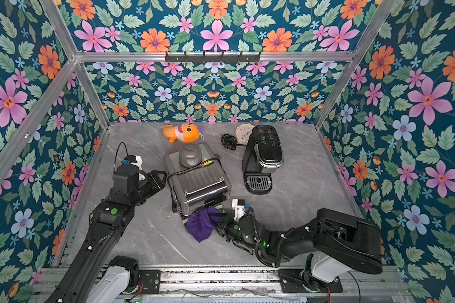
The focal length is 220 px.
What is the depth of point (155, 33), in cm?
88.3
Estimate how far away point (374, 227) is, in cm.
46.9
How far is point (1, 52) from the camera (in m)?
0.631
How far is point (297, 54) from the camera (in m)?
0.963
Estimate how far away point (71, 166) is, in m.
0.973
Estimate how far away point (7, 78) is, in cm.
64.9
